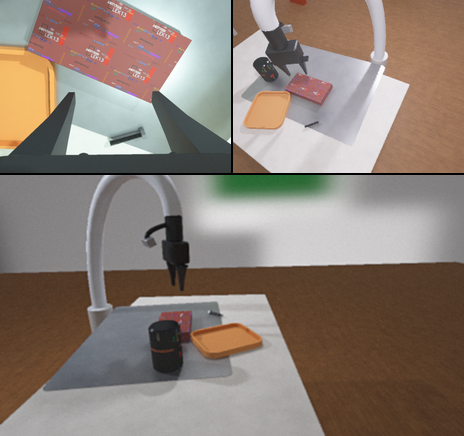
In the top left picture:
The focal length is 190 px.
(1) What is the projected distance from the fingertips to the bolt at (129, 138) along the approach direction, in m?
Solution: 0.125 metres
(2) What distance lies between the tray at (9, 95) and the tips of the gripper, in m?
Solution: 0.215 metres
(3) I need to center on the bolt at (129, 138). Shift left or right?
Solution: right
